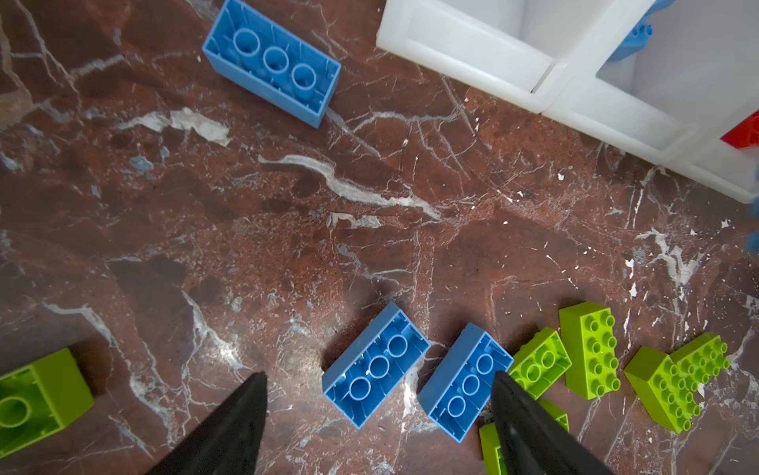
<question>Which of the two gets the larger horizontal pixel coordinate, the lime green brick at (586, 319) or the blue brick at (251, 50)?</question>
<answer>The lime green brick</answer>
<question>Sweeping your eyes across the image from left to right, which do you reach first, the lime green brick at (586, 319) or the blue brick at (251, 50)?</question>
<answer>The blue brick</answer>
